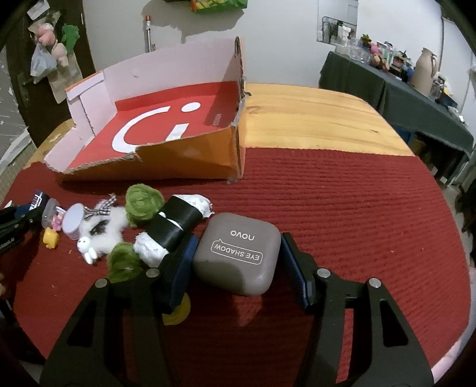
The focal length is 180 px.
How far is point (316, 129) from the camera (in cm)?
22.6
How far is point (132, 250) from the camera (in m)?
0.102
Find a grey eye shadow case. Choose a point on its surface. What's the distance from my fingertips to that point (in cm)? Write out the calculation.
Where the fingertips would meet: pixel (238, 240), depth ≈ 12.9 cm
Grey eye shadow case: pixel (238, 256), depth ≈ 9.7 cm
Forward = object depth − fingertip depth = 9.7 − 12.9 = -3.2 cm
Right of the fingertips ≈ 0.0 cm
Down from the fingertips ≈ 0.0 cm
Distance = √(forward² + right² + down²) = √((-3.2)² + 0.0² + 0.0²) = 3.2 cm
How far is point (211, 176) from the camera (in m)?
0.160
